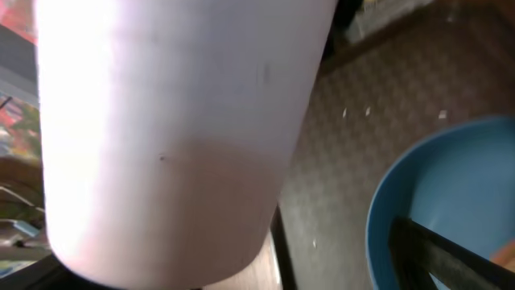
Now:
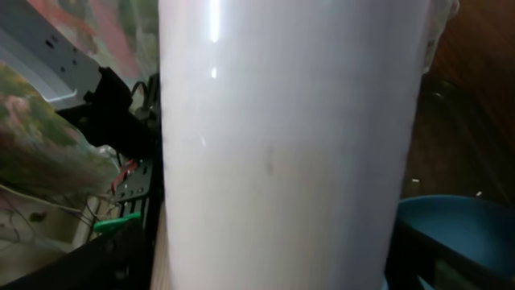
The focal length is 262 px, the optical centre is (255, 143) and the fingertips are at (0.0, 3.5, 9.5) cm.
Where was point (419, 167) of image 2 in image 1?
[444, 100]
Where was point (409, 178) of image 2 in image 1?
[435, 113]
